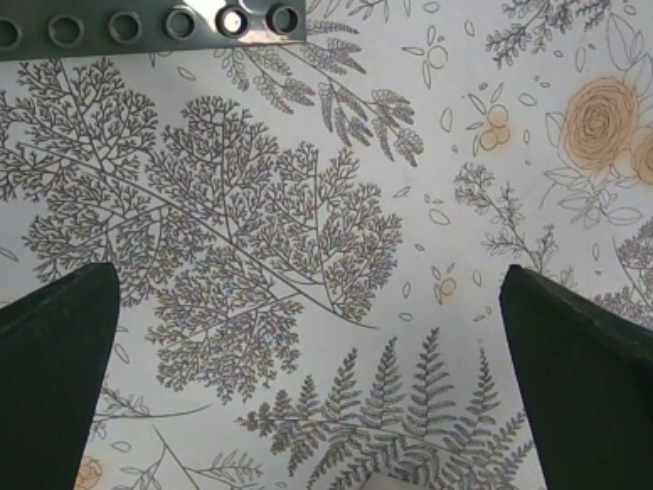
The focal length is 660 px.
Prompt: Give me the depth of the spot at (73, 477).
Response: 0.126 metres.

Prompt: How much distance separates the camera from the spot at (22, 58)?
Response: 0.178 metres.

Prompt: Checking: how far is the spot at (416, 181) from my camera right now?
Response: 0.251 metres.

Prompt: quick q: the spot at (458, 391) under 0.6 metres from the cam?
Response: Yes.

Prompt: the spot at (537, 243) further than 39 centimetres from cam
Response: No.

